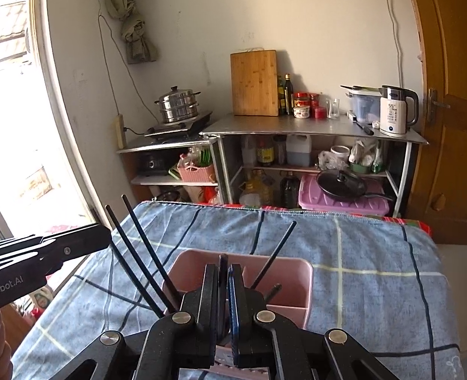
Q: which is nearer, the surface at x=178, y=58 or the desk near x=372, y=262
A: desk near x=372, y=262
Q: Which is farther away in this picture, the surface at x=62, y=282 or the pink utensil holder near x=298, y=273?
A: surface at x=62, y=282
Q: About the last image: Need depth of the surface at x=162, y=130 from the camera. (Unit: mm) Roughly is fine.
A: 1315
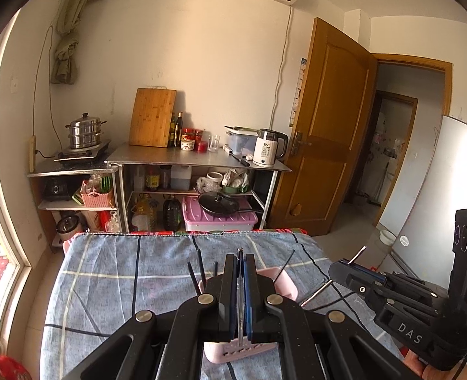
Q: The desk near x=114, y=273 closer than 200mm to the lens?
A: No
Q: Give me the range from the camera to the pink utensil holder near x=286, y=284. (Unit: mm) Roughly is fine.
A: 301
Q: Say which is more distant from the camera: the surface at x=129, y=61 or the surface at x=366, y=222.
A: surface at x=366, y=222
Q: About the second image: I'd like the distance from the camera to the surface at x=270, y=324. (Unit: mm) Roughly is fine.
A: 65
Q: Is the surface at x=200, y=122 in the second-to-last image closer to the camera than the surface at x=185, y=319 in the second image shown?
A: No
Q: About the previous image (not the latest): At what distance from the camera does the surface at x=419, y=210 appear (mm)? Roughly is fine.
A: 1093
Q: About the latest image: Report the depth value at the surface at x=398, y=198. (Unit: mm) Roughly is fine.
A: 2051
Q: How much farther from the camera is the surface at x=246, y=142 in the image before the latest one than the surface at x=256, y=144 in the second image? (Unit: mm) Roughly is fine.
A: 203
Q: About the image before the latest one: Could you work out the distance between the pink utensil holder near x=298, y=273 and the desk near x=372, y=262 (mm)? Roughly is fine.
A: 233
